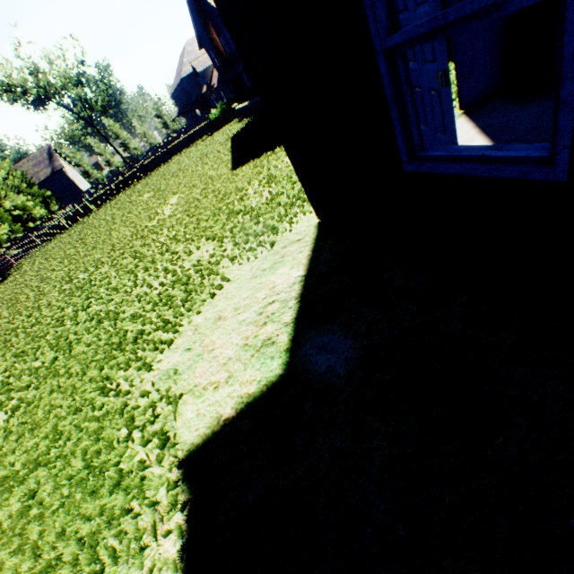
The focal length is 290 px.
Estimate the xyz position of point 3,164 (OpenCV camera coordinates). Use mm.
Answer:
(-33937, -14636, 34312)

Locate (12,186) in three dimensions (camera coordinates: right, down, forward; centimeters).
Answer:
(-3239, -1178, 3381)

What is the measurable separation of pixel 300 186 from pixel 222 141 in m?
14.6

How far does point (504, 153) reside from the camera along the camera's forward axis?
5.34 feet

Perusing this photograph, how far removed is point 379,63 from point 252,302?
101 inches

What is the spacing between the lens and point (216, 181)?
948cm

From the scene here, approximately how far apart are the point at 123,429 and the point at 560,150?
4022 millimetres

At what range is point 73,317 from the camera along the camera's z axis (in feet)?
20.6

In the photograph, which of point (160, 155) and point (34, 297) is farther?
point (160, 155)

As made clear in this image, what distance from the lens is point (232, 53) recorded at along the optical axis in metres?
28.8

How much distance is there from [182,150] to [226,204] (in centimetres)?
2198

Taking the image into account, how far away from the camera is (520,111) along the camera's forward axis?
3.98 meters

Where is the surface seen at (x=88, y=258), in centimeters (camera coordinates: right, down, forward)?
(-724, -103, 1046)

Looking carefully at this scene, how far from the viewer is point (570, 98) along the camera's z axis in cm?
120

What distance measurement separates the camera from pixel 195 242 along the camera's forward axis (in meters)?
6.03

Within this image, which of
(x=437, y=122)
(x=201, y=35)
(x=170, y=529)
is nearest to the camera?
(x=170, y=529)

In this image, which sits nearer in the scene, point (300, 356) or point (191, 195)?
point (300, 356)

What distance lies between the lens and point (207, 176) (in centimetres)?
1109

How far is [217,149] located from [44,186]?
53705 mm

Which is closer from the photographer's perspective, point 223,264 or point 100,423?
point 100,423

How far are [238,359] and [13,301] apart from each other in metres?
13.4

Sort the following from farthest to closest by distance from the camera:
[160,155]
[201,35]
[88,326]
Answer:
1. [201,35]
2. [160,155]
3. [88,326]

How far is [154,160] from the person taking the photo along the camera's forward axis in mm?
24484
